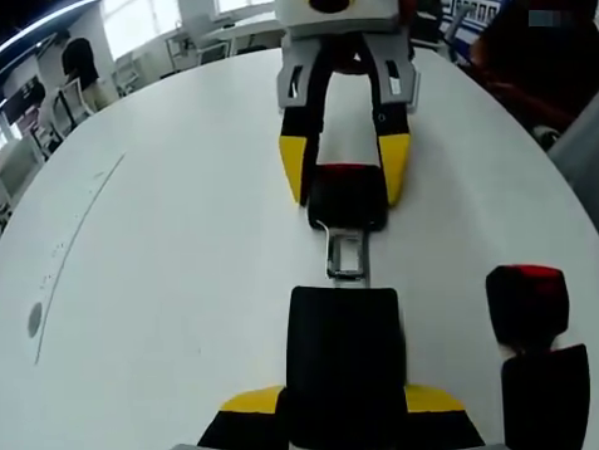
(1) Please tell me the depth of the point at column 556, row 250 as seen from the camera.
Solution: About 13.6 centimetres.
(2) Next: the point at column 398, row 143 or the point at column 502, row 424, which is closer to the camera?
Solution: The point at column 502, row 424.
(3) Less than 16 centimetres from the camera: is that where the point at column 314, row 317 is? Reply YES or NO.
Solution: YES.
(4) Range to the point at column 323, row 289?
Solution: About 11.6 centimetres.
